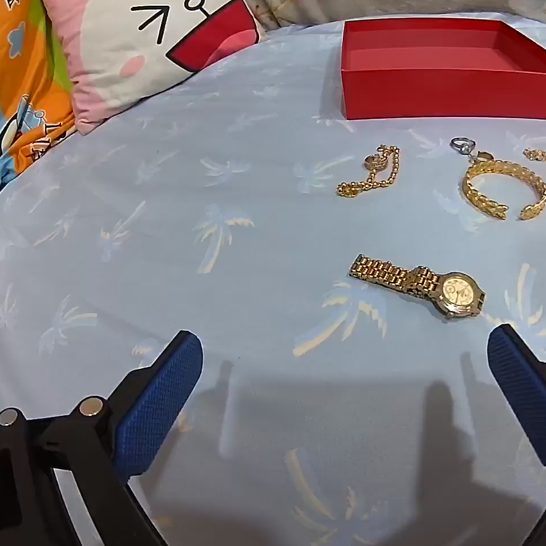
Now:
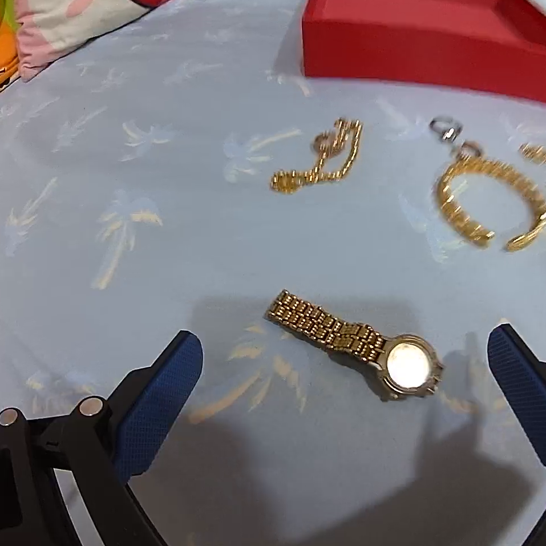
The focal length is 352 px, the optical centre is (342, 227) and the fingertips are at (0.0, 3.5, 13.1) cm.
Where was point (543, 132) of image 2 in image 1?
[542, 138]
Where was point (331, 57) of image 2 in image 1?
[366, 101]
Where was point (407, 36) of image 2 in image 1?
[423, 77]
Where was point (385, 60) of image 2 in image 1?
[409, 99]
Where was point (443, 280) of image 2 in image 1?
[475, 242]
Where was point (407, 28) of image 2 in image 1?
[424, 71]
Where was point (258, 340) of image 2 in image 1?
[345, 291]
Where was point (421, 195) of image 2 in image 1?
[451, 191]
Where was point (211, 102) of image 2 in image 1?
[275, 141]
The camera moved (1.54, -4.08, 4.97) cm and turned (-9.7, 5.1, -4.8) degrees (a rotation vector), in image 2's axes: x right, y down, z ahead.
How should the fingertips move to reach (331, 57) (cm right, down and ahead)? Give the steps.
Same point in image 1: (366, 101)
Lens distortion: too large to triangulate
Depth ~ 22.8 cm
Right of the camera ~ -0.7 cm
Down from the camera ~ -12.0 cm
Offset = (right, down, depth) - fingertips = (-0.7, -12.0, 22.8) - (0.0, 3.5, 13.1) = (-0.7, -15.5, 9.7) cm
Between the fingers? no
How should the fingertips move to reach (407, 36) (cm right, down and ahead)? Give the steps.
Same point in image 1: (423, 77)
Lens distortion: too large to triangulate
Depth ~ 21.0 cm
Right of the camera ~ 4.4 cm
Down from the camera ~ -12.9 cm
Offset = (right, down, depth) - fingertips = (4.4, -12.9, 21.0) - (0.0, 3.5, 13.1) = (4.4, -16.4, 7.9) cm
Between the fingers? no
